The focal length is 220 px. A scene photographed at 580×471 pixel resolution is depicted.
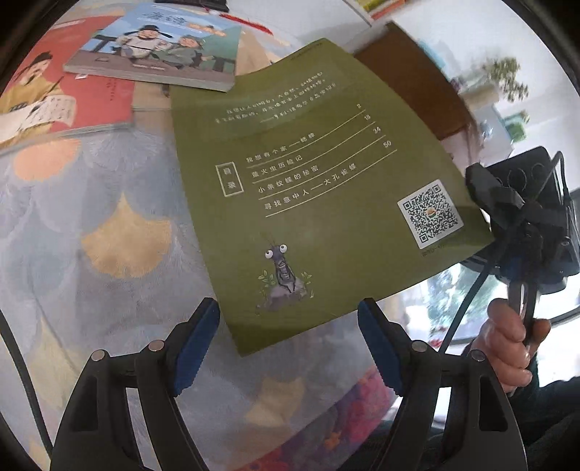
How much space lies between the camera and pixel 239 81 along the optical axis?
0.16m

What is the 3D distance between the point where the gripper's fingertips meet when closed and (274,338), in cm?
2.7

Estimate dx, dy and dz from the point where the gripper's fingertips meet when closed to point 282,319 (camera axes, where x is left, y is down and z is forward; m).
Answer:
(0.003, 0.014, 0.002)

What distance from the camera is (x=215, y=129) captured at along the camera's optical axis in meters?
0.15

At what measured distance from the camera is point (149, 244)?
0.351 ft

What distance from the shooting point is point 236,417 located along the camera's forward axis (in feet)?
0.35

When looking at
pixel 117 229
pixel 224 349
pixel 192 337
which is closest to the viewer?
pixel 192 337

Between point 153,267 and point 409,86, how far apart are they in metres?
0.60

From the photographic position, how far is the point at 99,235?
0.289 feet

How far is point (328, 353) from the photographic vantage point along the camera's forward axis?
0.17m

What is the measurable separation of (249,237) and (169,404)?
0.356ft

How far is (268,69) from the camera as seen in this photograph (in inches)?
6.68

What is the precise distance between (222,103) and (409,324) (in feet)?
1.21

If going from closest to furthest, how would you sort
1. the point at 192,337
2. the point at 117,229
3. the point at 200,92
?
the point at 192,337
the point at 117,229
the point at 200,92

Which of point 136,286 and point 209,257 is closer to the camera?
point 136,286

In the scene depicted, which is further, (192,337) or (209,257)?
(209,257)

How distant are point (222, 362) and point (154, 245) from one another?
0.08 meters

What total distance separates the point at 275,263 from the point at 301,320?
0.131 feet

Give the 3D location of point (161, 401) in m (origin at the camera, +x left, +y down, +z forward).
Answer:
(0.035, 0.044, 0.043)

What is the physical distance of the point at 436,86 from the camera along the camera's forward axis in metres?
0.32

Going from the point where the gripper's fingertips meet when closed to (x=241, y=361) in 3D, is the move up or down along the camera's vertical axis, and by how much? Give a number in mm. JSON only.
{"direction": "down", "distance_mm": 40}

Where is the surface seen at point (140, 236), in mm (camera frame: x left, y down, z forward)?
(82, -3, 104)

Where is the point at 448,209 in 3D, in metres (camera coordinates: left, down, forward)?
(-0.092, -0.019, 0.101)

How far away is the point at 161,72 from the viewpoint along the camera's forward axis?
117 millimetres

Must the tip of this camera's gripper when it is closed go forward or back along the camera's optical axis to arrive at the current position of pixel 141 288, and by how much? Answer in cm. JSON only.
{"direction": "back", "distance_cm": 3.2}

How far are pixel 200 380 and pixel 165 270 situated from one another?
6.6cm
